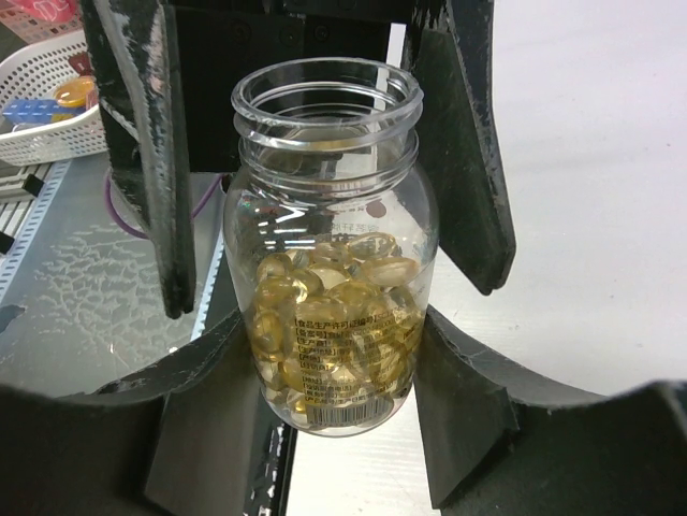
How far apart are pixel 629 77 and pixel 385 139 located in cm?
51.0

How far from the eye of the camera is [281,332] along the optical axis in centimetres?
9.4

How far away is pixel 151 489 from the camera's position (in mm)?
65

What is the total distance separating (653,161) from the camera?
0.39m

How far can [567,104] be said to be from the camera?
45.1cm

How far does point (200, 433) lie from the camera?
0.08 metres

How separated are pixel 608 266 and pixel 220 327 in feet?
1.19

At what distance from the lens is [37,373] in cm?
50.1

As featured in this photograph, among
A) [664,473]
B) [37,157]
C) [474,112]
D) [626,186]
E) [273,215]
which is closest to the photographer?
[664,473]

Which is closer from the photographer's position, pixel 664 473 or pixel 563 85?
pixel 664 473

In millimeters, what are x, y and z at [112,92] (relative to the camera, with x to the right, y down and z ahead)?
(-62, -45, 112)

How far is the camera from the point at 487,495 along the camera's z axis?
0.249 feet

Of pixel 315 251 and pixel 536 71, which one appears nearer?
pixel 315 251

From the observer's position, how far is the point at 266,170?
7.2 cm

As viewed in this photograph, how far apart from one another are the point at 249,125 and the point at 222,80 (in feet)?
0.24

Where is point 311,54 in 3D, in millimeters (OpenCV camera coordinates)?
(-11, -70, 143)

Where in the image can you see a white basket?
[54, 97]

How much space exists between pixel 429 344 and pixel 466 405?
0.03 m
